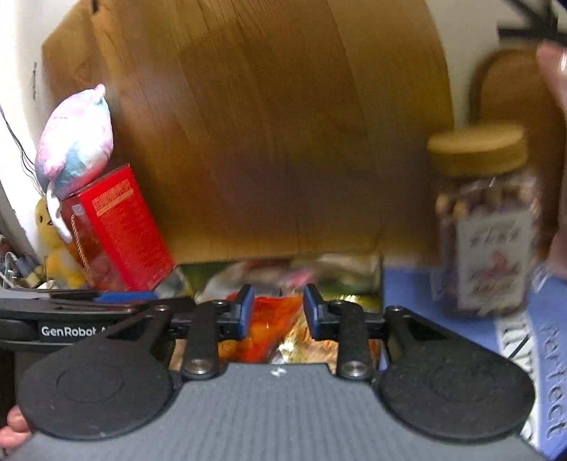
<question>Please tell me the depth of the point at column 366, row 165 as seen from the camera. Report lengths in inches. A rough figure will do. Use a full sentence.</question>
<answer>From the viewpoint of this photo, the point at column 366, row 165 is 10 in away.</answer>
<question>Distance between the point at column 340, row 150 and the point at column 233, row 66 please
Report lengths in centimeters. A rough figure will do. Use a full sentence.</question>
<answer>The straight-line distance between the point at column 340, row 150 and the point at column 233, row 66 is 15 cm.</answer>
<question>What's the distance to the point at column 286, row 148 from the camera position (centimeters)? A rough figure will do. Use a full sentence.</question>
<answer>The point at column 286, row 148 sits 29 cm from the camera.</answer>
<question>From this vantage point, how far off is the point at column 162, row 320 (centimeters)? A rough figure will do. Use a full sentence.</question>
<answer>From the lens, the point at column 162, row 320 is about 8 cm away.</answer>
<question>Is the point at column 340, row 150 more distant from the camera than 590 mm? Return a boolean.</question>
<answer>false</answer>
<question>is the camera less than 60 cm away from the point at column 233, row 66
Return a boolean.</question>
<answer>true</answer>
